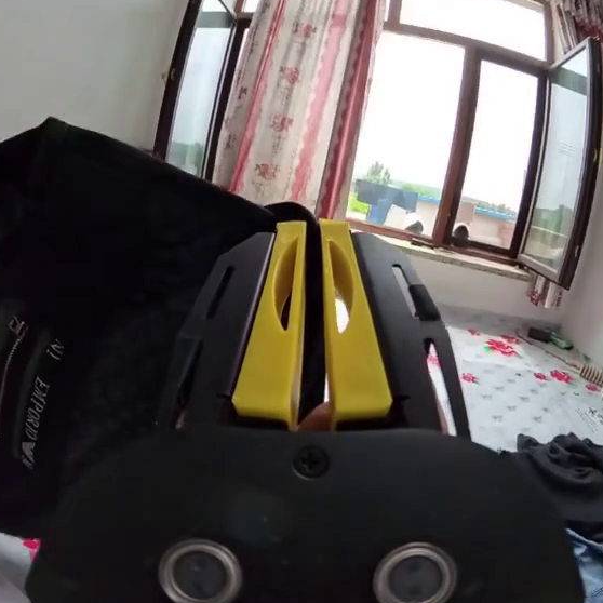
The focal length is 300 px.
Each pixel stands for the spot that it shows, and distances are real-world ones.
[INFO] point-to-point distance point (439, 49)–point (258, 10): 4.1 ft.
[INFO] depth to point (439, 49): 4.6 ft.
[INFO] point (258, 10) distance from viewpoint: 4.3 ft.
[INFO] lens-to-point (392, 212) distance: 6.3 ft.
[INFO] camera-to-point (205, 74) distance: 5.1 ft.
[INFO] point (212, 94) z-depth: 5.7 ft.
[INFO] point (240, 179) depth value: 5.8 ft.
